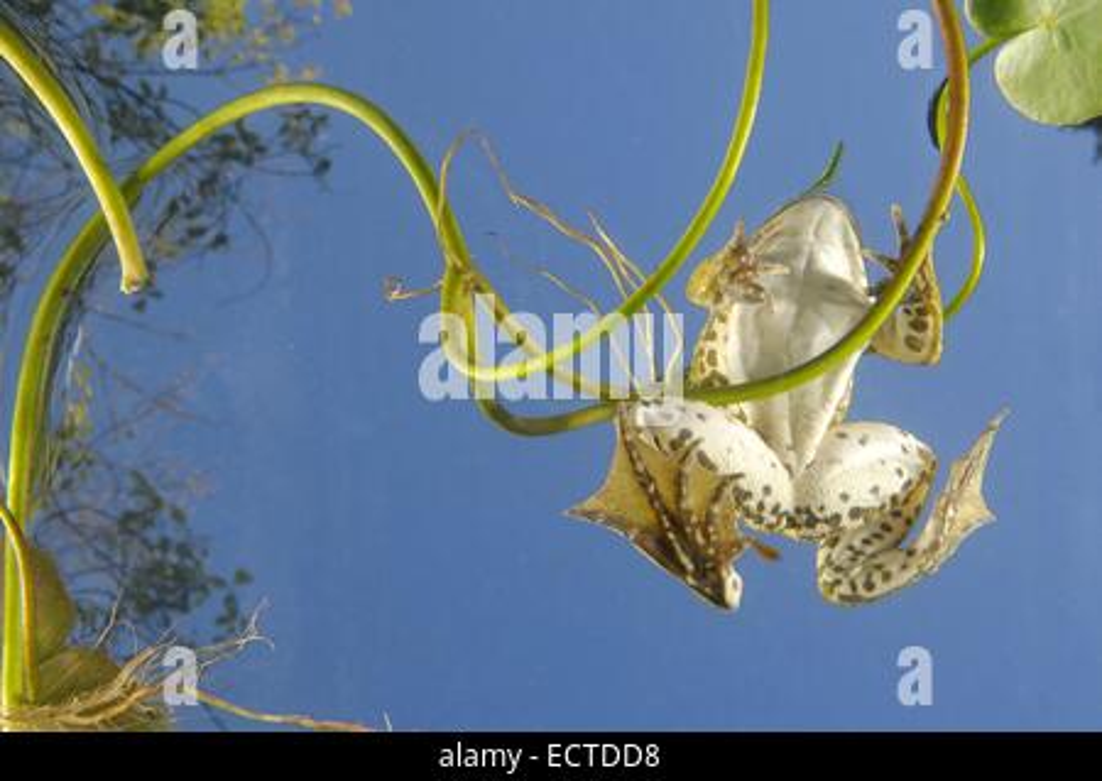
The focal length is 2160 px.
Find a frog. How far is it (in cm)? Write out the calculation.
Pixel: (797, 429)
Edges: (738, 605), (836, 199)
Apparent size = sqrt((836 - 738)^2 + (605 - 199)^2) = 418 px
True size: about 9.5 cm
Distance = focal length * true size / apparent size = 2160 * 9.5 / 418 = 49.1 cm
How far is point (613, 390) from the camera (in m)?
0.487
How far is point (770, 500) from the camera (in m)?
0.481
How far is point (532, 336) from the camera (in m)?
0.495
